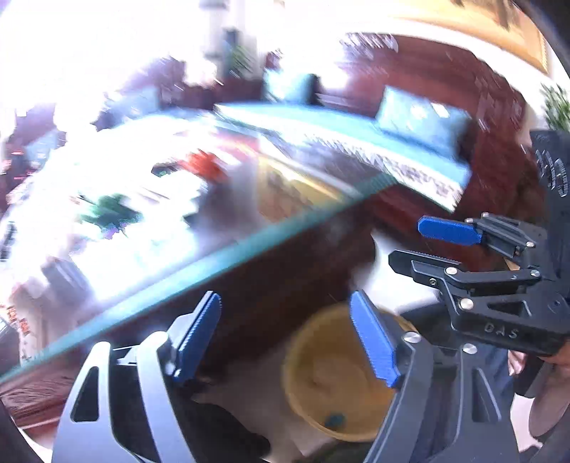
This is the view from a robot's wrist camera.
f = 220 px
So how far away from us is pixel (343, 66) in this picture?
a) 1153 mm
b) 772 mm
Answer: a
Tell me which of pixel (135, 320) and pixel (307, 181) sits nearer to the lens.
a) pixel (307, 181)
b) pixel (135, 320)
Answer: b
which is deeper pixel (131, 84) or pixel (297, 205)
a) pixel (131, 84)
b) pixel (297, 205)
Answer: a
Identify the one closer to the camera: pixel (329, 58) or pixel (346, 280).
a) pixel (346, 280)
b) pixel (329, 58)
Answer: a
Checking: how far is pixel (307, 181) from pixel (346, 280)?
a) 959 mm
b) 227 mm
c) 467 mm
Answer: b
